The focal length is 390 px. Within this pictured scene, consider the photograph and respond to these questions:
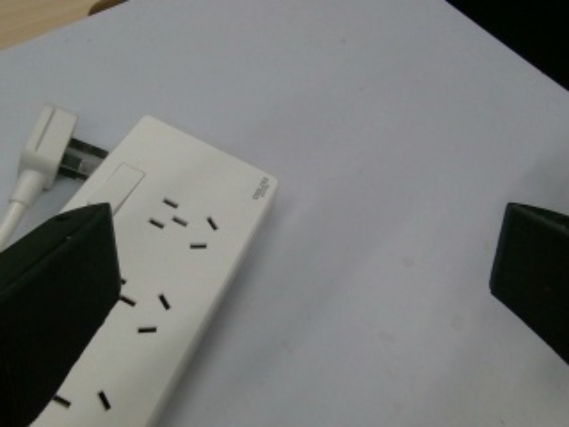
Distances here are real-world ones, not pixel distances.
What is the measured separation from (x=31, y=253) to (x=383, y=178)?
22.0cm

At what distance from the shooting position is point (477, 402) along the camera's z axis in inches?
8.05

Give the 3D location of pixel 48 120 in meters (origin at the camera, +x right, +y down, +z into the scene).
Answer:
(-0.117, -0.046, 0.189)

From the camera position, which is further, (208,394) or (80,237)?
(208,394)

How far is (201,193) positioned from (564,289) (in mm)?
158

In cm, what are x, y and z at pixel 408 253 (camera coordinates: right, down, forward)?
(7.5, 2.4, 23.5)

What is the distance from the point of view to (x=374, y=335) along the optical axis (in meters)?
0.209

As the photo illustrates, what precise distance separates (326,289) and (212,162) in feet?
0.304

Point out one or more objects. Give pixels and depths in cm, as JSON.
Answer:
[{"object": "white plug", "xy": [43, 148], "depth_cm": 18.3}, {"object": "white power strip", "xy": [187, 267], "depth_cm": 17.8}]

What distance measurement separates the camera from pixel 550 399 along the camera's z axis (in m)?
0.213

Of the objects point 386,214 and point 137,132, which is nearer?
point 137,132

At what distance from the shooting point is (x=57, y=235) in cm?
7.4

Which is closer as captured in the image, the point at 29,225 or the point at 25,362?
the point at 25,362

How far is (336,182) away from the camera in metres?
0.247

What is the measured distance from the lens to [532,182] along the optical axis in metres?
0.285

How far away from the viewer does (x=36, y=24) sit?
0.284m

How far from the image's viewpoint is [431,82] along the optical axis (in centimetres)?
31.0

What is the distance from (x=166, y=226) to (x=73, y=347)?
0.379ft
